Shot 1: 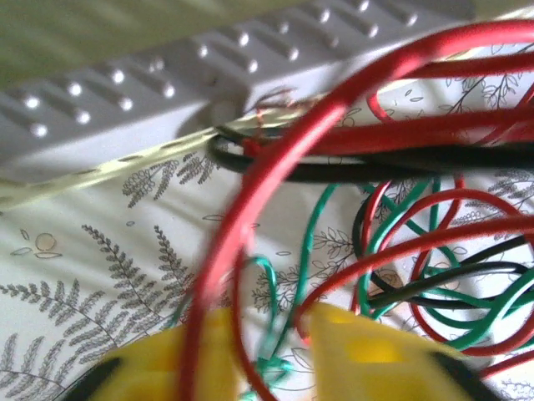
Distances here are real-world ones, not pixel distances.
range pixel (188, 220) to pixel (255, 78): 9.1 centimeters.
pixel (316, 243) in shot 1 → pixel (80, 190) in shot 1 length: 9.7 centimeters.
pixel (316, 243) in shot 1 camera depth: 13.2 centimeters.
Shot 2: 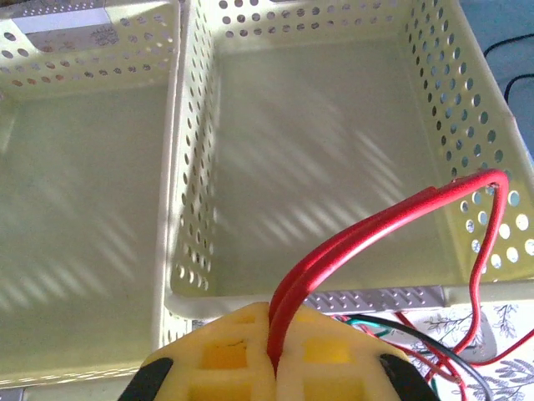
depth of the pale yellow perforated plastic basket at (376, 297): 16.0 centimeters.
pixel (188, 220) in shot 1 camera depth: 13.0 centimeters.
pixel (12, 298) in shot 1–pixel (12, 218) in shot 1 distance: 3.1 centimeters.
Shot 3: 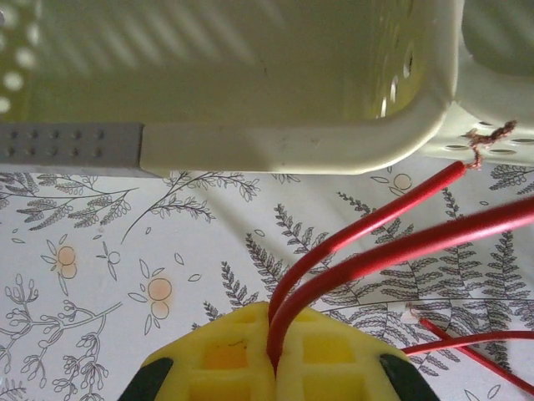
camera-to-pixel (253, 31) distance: 15.8 centimeters.
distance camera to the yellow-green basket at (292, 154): 6.5 centimeters.
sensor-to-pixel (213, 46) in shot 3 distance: 16.2 centimeters.
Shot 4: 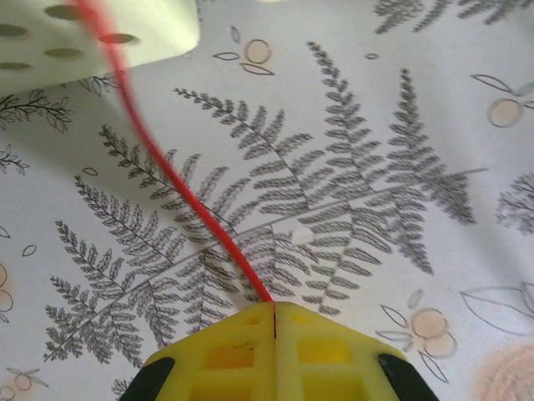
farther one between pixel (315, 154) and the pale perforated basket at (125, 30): Pixel (315, 154).
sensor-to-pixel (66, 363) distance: 12.1 centimeters.
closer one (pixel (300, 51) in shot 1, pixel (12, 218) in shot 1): Pixel (300, 51) in shot 1.
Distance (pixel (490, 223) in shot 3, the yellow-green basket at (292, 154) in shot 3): 3.5 centimeters.
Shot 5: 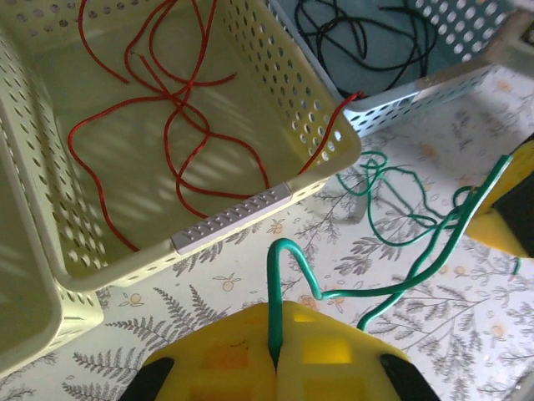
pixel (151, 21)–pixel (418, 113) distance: 30.6 centimeters.
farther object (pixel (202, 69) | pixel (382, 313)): Pixel (202, 69).
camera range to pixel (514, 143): 33.9 centimeters.
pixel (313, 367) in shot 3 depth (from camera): 6.0 centimeters.
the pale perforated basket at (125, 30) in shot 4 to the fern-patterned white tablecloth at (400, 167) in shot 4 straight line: 8.1 centimeters.
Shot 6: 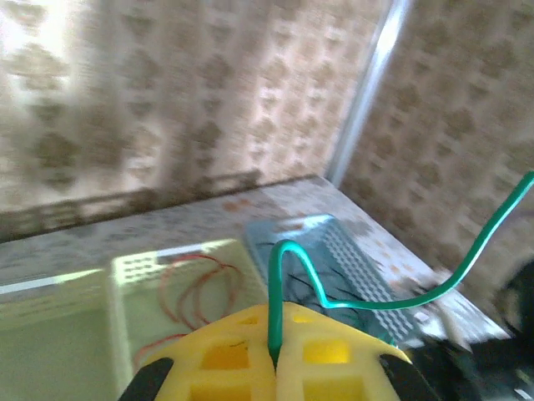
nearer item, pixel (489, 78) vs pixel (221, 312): Pixel (221, 312).
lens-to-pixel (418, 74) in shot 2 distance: 29.7 centimeters.
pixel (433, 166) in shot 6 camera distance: 75.9 centimeters.
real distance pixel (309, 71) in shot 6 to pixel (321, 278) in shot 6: 46.1 centimeters.
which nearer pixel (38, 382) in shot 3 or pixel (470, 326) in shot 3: Pixel (470, 326) in shot 3.
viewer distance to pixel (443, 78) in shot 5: 25.3 centimeters.
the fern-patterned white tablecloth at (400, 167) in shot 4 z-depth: 9.7 centimeters.
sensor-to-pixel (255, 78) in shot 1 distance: 4.8 centimeters.
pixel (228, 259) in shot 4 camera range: 10.7 centimeters.
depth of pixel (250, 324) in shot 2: 7.8 centimeters.
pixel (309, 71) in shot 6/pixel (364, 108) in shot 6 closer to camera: Pixel (309, 71) in shot 6.
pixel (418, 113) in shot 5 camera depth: 34.1 centimeters.
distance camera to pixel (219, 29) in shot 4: 9.8 centimeters.
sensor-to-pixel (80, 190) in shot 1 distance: 12.8 centimeters.
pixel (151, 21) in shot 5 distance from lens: 35.5 centimeters.
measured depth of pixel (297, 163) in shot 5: 30.6 centimeters.
